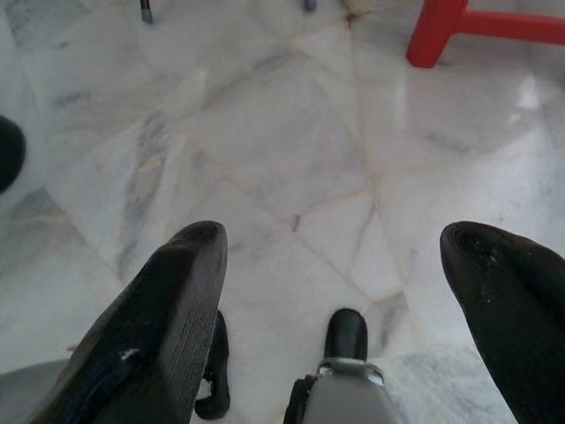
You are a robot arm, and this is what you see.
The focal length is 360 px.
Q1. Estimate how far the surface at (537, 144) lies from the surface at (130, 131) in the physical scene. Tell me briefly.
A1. It's about 34.4 inches.

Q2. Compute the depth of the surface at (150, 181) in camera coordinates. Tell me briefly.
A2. I'd say 31.6 inches.

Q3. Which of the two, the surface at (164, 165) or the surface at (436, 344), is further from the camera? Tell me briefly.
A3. The surface at (164, 165), I'd say.

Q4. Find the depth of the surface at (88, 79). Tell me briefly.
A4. Roughly 35.8 inches from the viewpoint.

